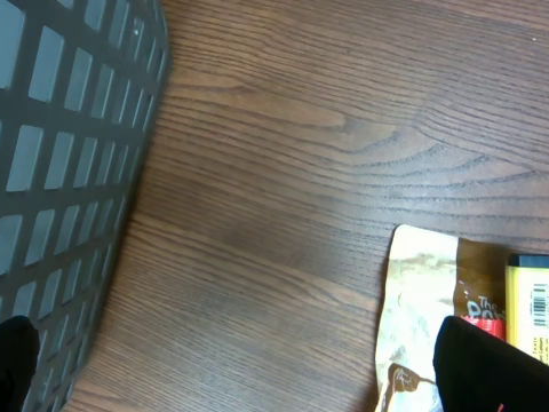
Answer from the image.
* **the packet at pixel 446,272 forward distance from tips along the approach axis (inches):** 5.5
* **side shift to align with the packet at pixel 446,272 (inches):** right by 5.9
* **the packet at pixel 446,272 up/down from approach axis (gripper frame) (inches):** down by 3.2
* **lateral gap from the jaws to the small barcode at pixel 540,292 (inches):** right by 7.3
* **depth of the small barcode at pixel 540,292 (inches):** 8.7
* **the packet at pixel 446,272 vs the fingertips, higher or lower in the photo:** higher
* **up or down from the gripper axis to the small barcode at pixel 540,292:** down
